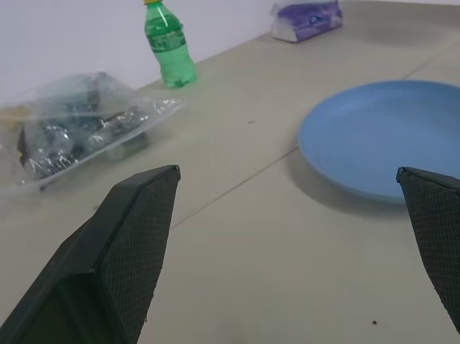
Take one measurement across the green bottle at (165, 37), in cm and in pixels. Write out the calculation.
Actual size ≈ 6.0 cm
Opposite edges: (150, 44), (183, 31)
Size in pixels = √((183 - 150)² + (44 - 31)²) = 35 px
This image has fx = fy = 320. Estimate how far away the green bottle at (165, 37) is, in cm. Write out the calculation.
Depth = focal length × actual size / size in pixels = 320 × 6.0 / 35 = 54.9 cm
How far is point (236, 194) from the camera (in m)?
0.32
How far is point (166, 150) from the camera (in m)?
0.42
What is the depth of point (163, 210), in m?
0.09
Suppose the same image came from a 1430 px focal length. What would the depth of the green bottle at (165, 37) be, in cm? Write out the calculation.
Depth = focal length × actual size / size in pixels = 1430 × 6.0 / 35 = 245.1 cm
